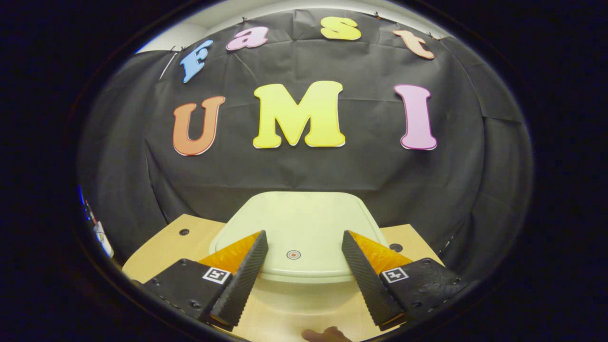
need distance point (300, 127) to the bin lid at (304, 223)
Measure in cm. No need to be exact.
43 cm.
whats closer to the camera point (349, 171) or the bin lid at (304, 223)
The bin lid at (304, 223).
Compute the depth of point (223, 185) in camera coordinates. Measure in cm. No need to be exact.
58 cm.
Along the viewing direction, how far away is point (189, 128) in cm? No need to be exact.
51 cm.
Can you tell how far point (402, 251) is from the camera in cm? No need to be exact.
40 cm.
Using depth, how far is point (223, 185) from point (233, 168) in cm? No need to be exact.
10 cm.
